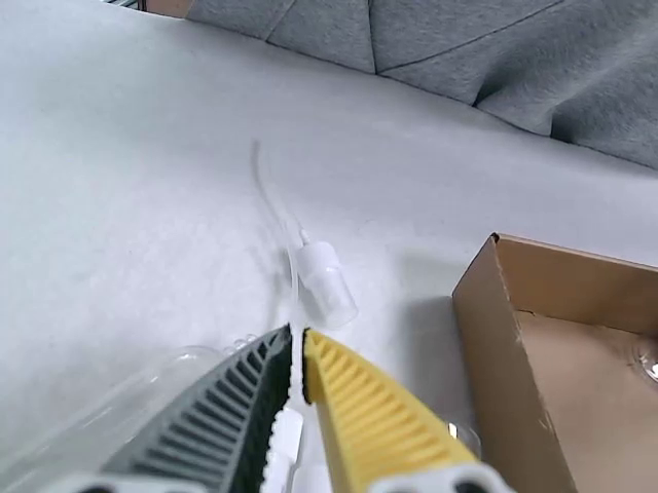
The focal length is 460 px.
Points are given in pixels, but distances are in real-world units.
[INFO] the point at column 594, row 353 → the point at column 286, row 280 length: 18.4 centimetres.
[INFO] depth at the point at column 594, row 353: 27.1 centimetres.
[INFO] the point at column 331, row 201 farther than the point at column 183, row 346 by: 9.8 centimetres.
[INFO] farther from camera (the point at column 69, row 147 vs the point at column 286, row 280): The point at column 69, row 147.
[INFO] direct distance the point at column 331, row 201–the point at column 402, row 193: 5.8 centimetres.
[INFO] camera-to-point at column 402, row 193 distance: 33.9 centimetres.
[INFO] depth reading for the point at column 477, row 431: 22.3 centimetres.
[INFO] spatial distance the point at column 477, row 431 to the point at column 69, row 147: 29.2 centimetres.
